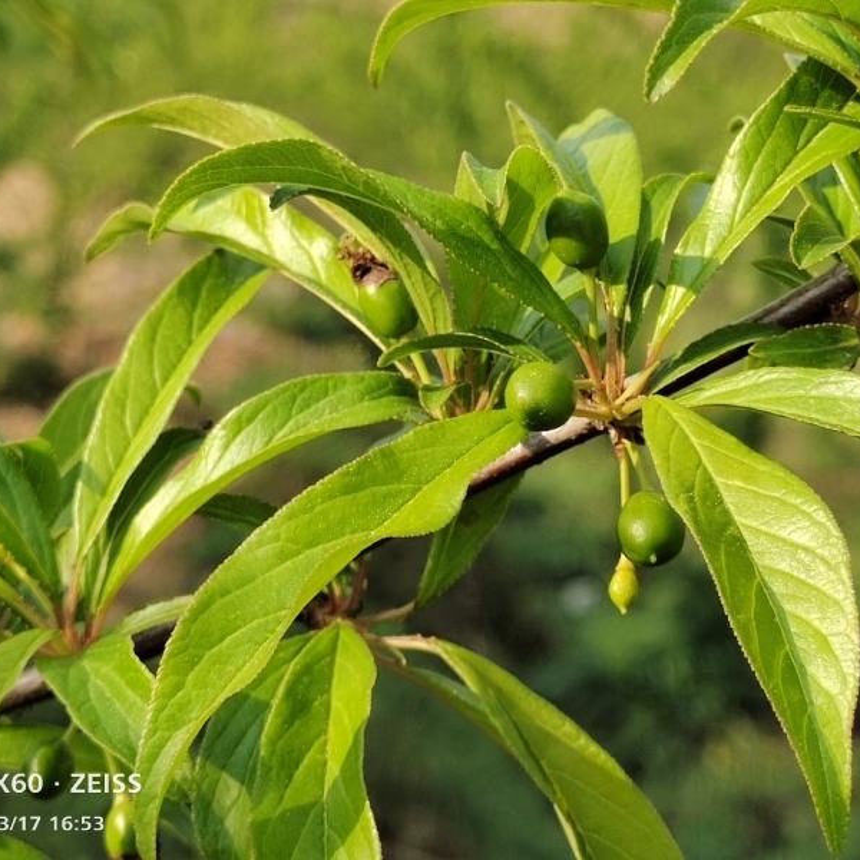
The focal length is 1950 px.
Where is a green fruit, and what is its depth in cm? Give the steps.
Location: (576, 230)
Endpoints: (566, 191), (588, 268)
Span in the image = sqrt((588 - 566)**2 + (268 - 191)**2) = 80 px
Actual span ~ 1.3 cm
Depth = focal length * actual span / span in the image = 1950 * 1.3 / 80 = 31.7 cm
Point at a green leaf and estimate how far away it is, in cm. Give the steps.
Location: (374, 192)
Endpoints: (207, 158), (576, 321)
Span in the image = sqrt((576 - 207)**2 + (321 - 158)**2) = 403 px
Actual span ~ 6.3 cm
Depth = focal length * actual span / span in the image = 1950 * 6.3 / 403 = 30.5 cm
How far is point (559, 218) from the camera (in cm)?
32.1
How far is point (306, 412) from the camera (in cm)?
33.4
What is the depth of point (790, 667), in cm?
27.8
